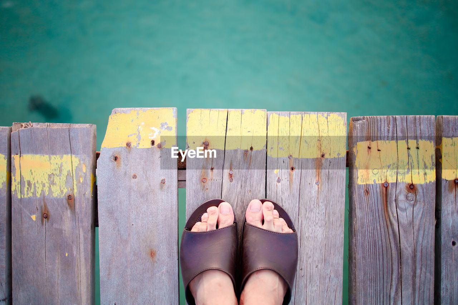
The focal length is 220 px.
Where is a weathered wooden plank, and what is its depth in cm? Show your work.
Location: (138, 208)
Edges: (138, 303), (140, 108)
Size in the image = sqrt((140 - 138)^2 + (303 - 108)^2) = 195 px
Real size: about 34.5 cm
Depth = focal length * real size / size in the image = 220 * 34.5 / 195 = 38.9 cm
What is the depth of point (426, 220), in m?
0.395
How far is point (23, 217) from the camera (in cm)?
39.7
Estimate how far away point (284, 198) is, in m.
0.408
